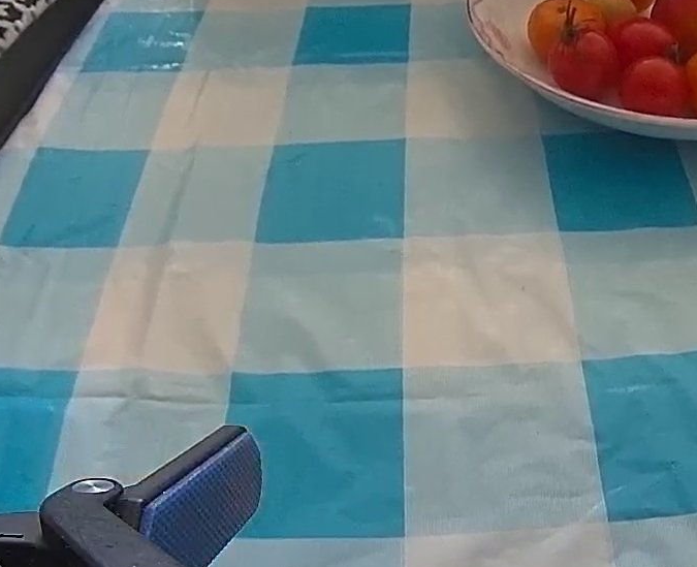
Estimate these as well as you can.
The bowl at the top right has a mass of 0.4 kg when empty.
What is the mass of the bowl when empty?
0.4 kg

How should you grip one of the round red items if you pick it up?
Gently, so it doesn't get squashed.

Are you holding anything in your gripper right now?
No, nothing is being held in the part of the gripper I can see.

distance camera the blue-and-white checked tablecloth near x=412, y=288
26.6 centimetres

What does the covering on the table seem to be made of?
It looks like thin, slightly shiny plastic or vinyl.

